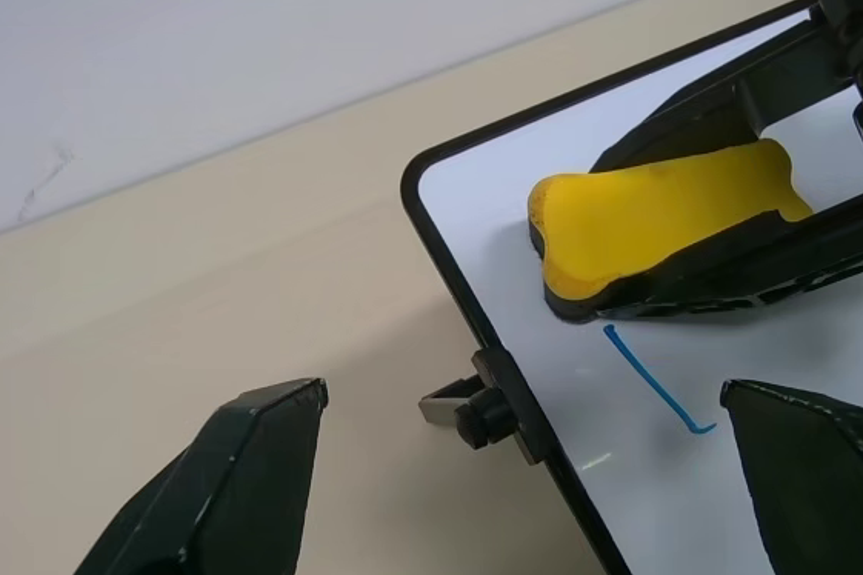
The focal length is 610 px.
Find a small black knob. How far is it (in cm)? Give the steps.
Pixel: (485, 420)
Opposite edges: (458, 433), (508, 405)
Size in pixels = sqrt((508 - 458)^2 + (433 - 405)^2) = 57 px
True size ≈ 1.6 cm
Depth = focal length * true size / size in pixels = 610 * 1.6 / 57 = 17.1 cm
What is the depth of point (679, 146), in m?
0.152
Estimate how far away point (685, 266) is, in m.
0.137
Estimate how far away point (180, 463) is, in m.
0.069
